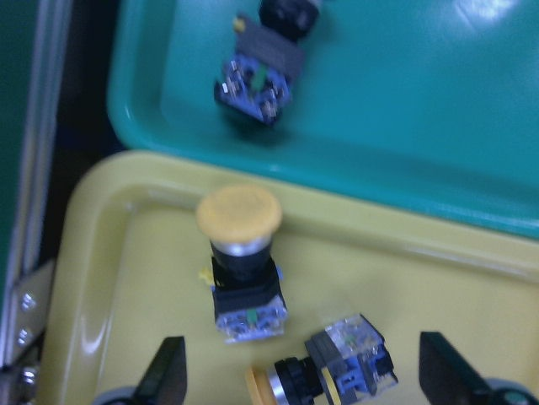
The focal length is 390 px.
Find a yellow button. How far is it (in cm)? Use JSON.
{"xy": [242, 213], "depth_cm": 17.1}
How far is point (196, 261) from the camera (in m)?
0.224
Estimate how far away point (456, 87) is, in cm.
23.4
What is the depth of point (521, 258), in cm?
22.8
